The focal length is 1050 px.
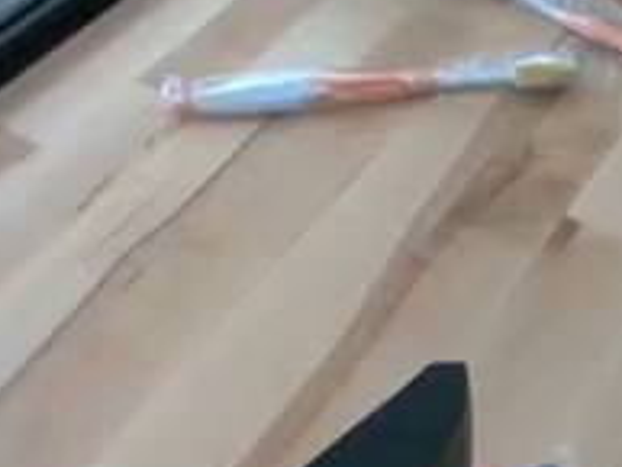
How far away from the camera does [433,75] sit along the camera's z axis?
47.0 cm

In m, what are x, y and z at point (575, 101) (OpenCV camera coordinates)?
(0.119, -0.059, 0.456)

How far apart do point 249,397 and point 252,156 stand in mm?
127

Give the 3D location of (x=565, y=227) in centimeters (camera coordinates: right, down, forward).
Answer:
(10.2, -0.3, 40.7)

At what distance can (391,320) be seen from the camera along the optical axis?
1.277ft

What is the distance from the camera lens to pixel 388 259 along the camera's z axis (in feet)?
1.345

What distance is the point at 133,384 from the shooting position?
1.277 feet

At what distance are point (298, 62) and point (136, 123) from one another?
0.079 meters

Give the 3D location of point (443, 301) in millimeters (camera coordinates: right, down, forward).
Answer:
(51, 25, 391)

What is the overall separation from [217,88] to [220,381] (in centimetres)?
15.3

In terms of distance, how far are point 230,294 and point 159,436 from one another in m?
0.064

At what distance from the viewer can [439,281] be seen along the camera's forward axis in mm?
398

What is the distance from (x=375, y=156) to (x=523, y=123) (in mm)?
67

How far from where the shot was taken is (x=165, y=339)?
40.1cm

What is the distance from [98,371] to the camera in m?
0.395

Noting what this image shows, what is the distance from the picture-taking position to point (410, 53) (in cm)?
49.7

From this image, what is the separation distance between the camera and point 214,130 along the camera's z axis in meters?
0.480
